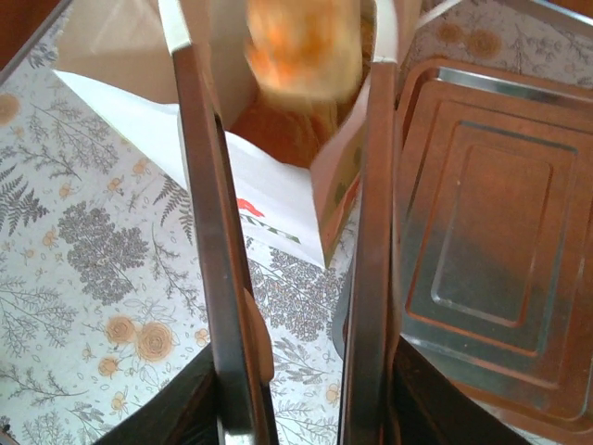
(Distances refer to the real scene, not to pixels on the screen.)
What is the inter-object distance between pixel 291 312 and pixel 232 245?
0.303 meters

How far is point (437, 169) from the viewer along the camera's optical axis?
38.7cm

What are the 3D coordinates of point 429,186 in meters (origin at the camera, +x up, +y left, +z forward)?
(0.042, -0.140, 0.384)

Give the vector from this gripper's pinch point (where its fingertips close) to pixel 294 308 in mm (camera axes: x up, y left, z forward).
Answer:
(-52, 6, 275)

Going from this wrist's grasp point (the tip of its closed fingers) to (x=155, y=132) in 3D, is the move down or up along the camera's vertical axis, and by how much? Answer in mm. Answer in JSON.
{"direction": "up", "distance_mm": 77}

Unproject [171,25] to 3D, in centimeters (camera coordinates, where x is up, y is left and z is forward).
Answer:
(5.2, 3.2, 9.2)

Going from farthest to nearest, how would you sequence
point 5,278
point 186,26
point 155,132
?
point 5,278, point 155,132, point 186,26

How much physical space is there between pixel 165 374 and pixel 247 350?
0.344m

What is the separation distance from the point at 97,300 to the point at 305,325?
230mm

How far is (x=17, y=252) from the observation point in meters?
0.416

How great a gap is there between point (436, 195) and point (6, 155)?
20.44 inches

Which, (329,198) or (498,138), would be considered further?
(498,138)

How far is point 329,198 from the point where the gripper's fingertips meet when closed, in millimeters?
107

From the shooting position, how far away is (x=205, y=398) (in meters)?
0.073

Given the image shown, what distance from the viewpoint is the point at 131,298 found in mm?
391

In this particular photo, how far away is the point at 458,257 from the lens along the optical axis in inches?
14.39

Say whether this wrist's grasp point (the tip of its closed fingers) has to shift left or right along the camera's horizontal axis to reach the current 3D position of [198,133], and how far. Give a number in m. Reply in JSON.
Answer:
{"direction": "left", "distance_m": 0.026}

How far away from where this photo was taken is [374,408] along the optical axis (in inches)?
2.95

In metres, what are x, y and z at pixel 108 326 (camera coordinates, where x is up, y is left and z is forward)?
(-0.109, 0.204, 0.386)

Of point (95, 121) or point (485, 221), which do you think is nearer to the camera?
point (485, 221)

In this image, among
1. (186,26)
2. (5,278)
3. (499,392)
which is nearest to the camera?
(186,26)

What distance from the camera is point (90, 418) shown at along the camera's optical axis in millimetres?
368

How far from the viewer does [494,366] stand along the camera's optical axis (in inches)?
13.40

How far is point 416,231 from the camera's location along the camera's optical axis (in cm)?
37.5

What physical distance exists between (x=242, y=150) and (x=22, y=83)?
1.638 ft

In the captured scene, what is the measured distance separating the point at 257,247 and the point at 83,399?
240 millimetres
